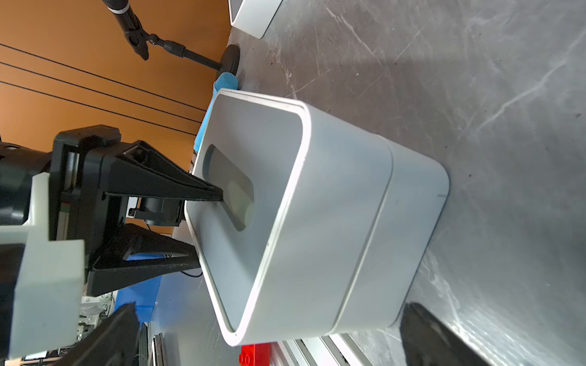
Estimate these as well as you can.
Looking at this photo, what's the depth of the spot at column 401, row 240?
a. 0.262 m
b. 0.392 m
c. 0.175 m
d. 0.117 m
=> c
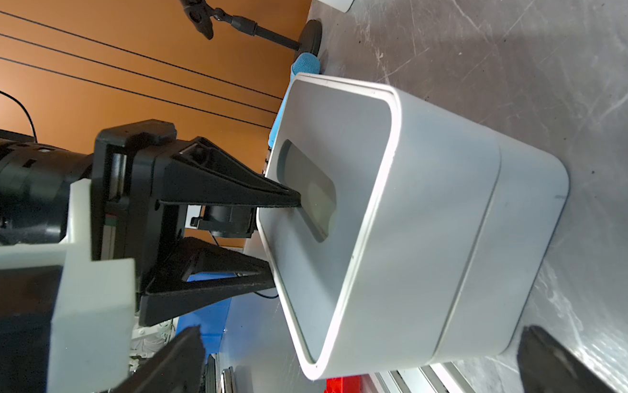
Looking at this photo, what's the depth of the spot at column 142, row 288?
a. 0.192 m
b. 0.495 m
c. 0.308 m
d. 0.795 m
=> a
